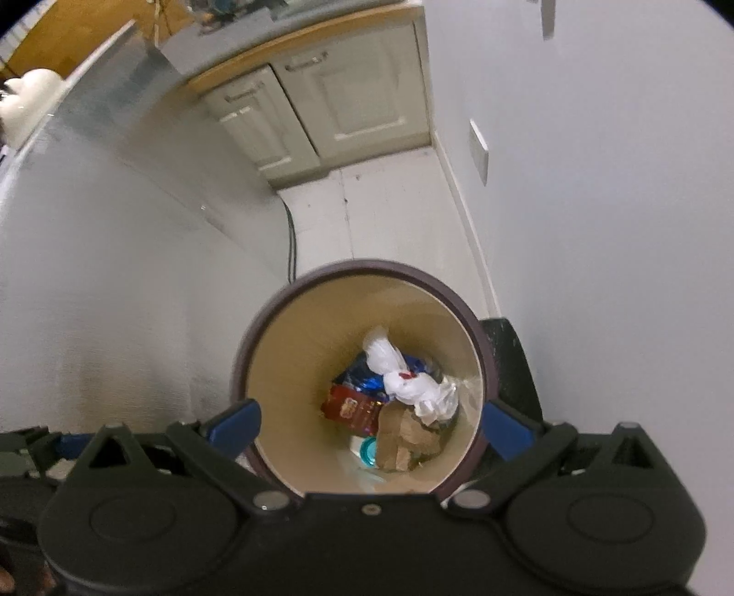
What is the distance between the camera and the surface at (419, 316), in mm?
roughly 380 millimeters

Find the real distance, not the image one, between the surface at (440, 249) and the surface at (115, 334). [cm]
roughly 77 centimeters

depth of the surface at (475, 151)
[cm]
roughly 58 centimeters

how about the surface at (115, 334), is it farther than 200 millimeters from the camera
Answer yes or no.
yes

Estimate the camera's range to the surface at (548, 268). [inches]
roughly 16 inches

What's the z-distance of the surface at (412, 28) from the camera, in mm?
roughly 569 millimeters

